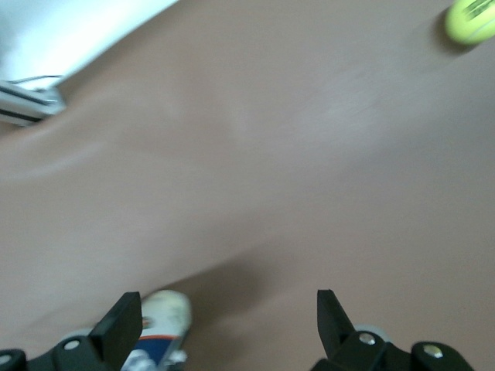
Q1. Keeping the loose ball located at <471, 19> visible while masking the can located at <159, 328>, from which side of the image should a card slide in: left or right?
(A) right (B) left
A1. B

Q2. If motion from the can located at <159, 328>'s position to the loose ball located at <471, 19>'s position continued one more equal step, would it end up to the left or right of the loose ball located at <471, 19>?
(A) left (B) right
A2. B

